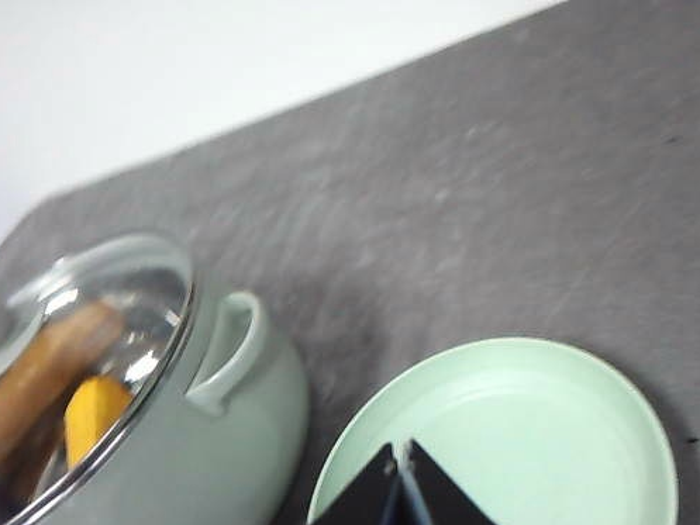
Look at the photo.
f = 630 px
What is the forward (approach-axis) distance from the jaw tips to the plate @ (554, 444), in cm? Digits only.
18.6
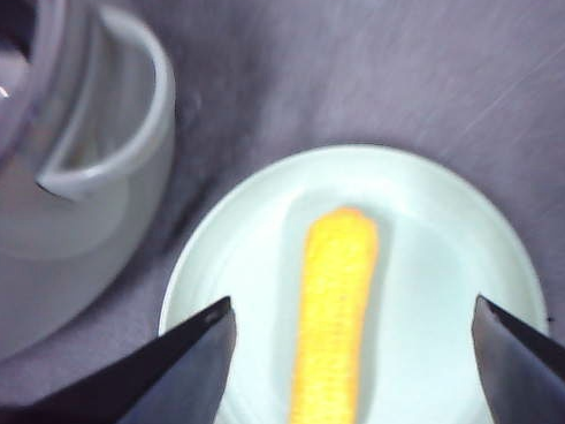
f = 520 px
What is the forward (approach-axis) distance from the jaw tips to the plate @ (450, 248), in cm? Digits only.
15.3
